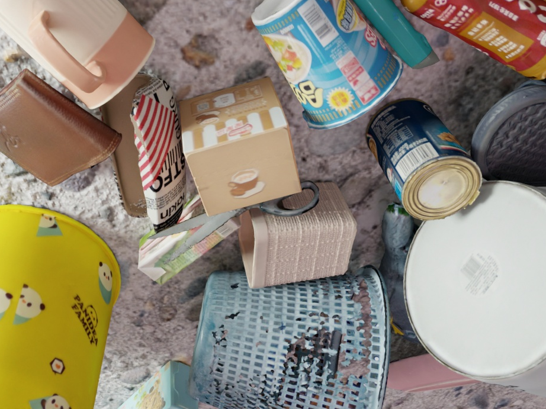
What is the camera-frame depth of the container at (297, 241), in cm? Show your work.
Edge pixels: (239, 246), (356, 222)
Physical span across the line of sight ≈ 13.1 cm
Apparent span = √((356 - 239)² + (246 - 222)²) = 119 px
Focal length ≈ 540 px
Distance from the camera = focal length · physical span / apparent span = 540 · 13.1 / 119 = 59.4 cm
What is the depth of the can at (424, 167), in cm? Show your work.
Edge pixels: (390, 102), (454, 213)
Physical span across the line of sight ≈ 12.6 cm
Apparent span = √((454 - 390)² + (213 - 102)²) = 128 px
Distance from the camera = focal length · physical span / apparent span = 540 · 12.6 / 128 = 53.2 cm
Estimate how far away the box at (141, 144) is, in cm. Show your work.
Edge pixels: (137, 75), (169, 226)
Physical span across the line of sight ≈ 15.3 cm
Apparent span = √((169 - 137)² + (226 - 75)²) = 154 px
Distance from the camera = focal length · physical span / apparent span = 540 · 15.3 / 154 = 53.6 cm
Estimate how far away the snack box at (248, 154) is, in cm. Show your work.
Edge pixels: (222, 89), (254, 204)
Physical span across the line of sight ≈ 11.3 cm
Apparent span = √((254 - 222)² + (204 - 89)²) = 119 px
Distance from the camera = focal length · physical span / apparent span = 540 · 11.3 / 119 = 51.3 cm
